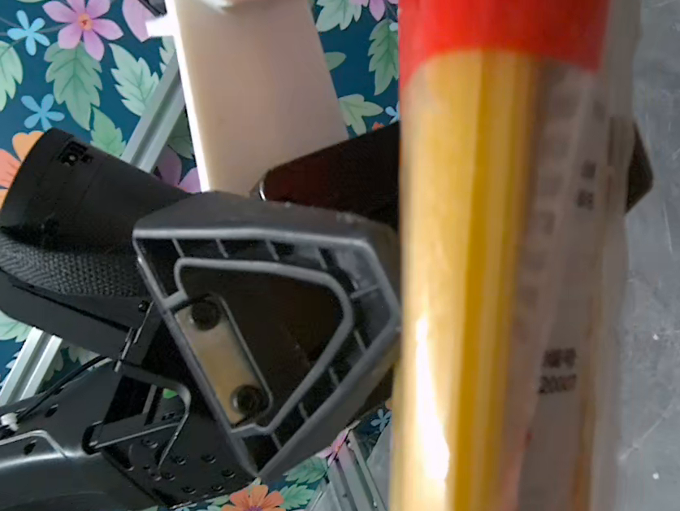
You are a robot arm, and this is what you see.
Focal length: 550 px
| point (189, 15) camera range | 162 mm |
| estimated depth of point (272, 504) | 789 mm |
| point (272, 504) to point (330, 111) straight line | 722 mm |
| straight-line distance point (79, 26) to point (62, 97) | 68 mm |
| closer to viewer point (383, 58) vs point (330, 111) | point (330, 111) |
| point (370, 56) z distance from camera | 678 mm |
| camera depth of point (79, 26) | 631 mm |
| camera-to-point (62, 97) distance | 641 mm |
